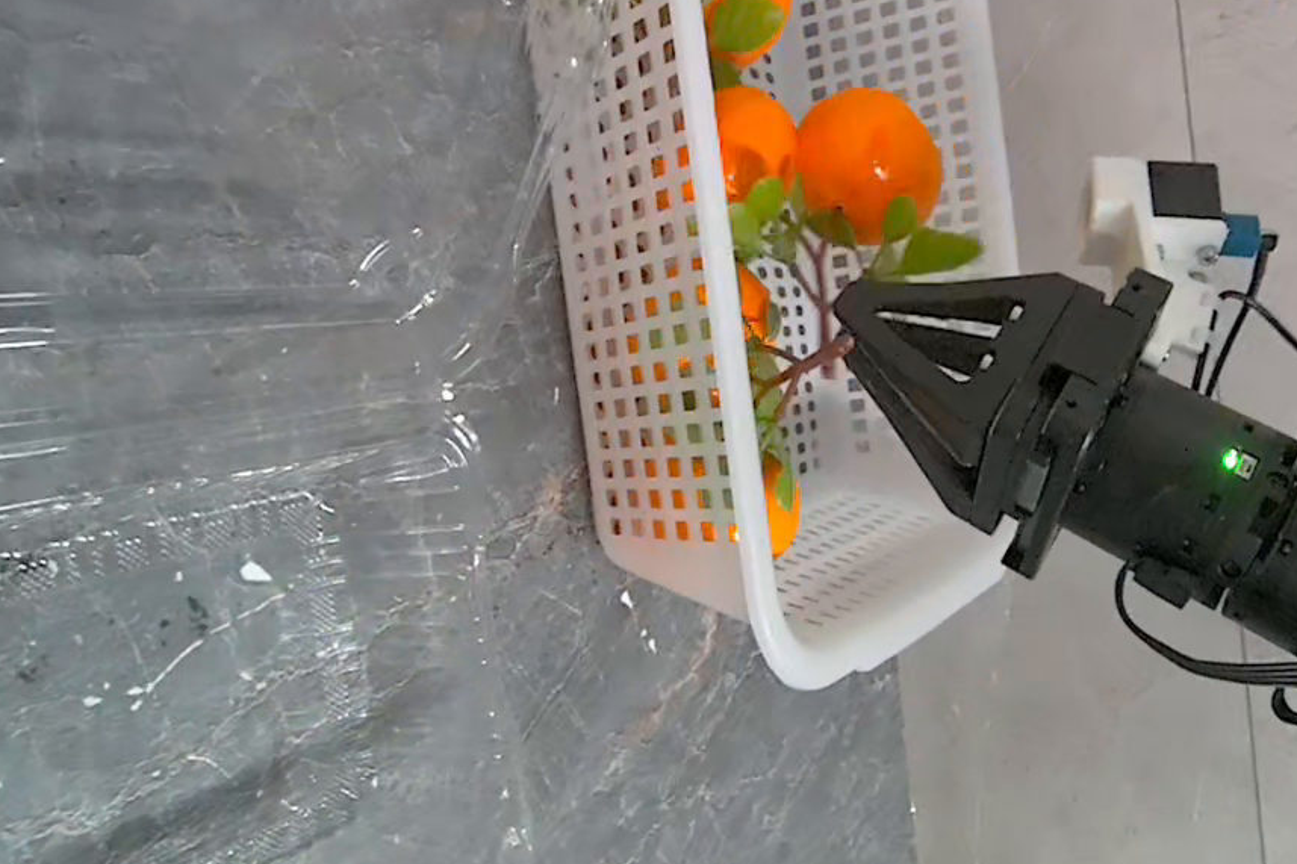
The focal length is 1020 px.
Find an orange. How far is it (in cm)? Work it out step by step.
Position in the image: (869, 156)
Edge pixels: (799, 192), (929, 135)
Apparent span = √((929 − 799)² + (192 − 135)²) = 142 px
True span ≈ 5.6 cm
Depth = focal length × true span ÷ apparent span = 1020 × 5.6 ÷ 142 = 40.2 cm
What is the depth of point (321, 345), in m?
0.316
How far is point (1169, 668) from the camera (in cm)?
58.4
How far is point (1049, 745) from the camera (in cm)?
63.2
